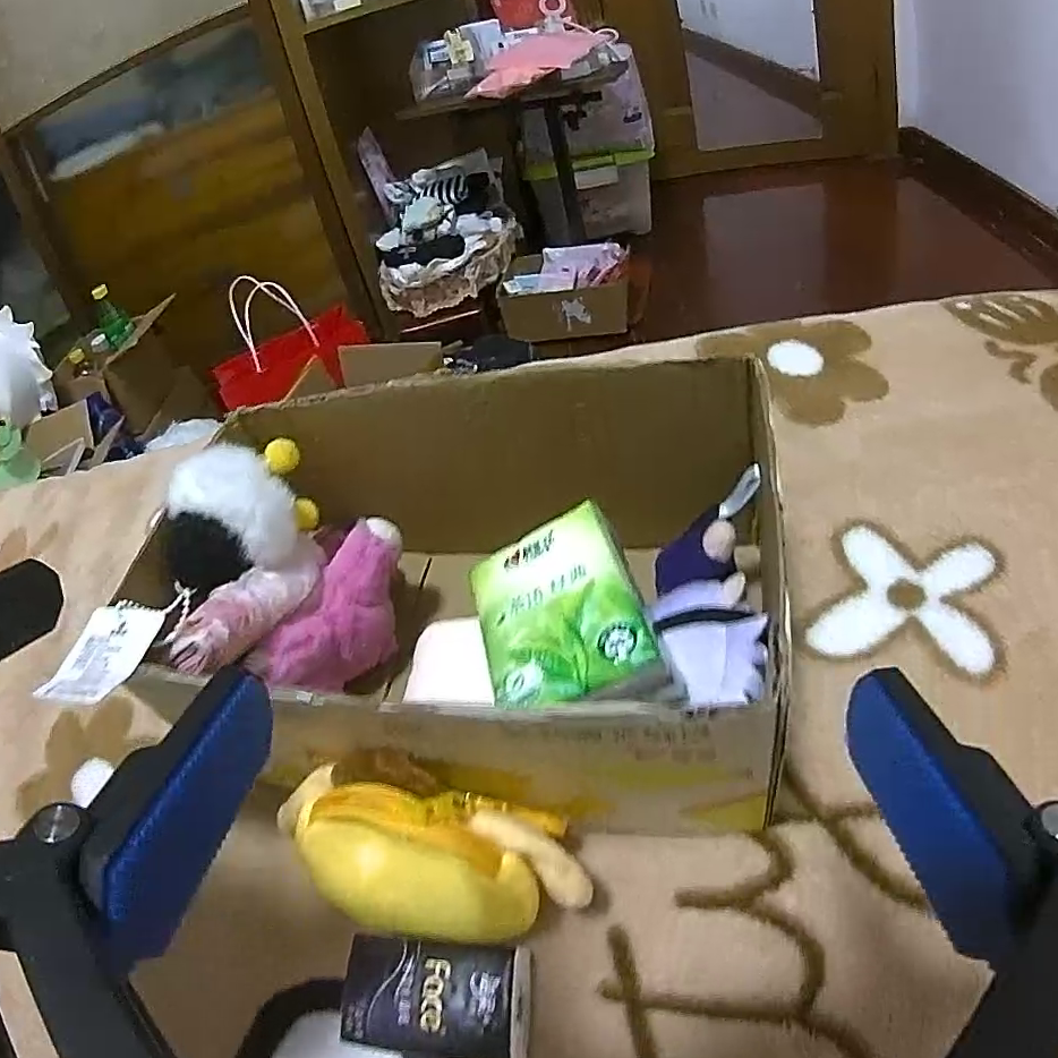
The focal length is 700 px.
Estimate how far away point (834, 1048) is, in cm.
15.8
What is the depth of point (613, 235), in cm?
161.8
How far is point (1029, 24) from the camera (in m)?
1.071
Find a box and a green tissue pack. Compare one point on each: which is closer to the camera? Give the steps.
Box: pixel (478, 461), depth ≈ 30.8 cm
Green tissue pack: pixel (565, 630), depth ≈ 20.7 cm
Comparison: 20.7 < 30.8
Answer: green tissue pack
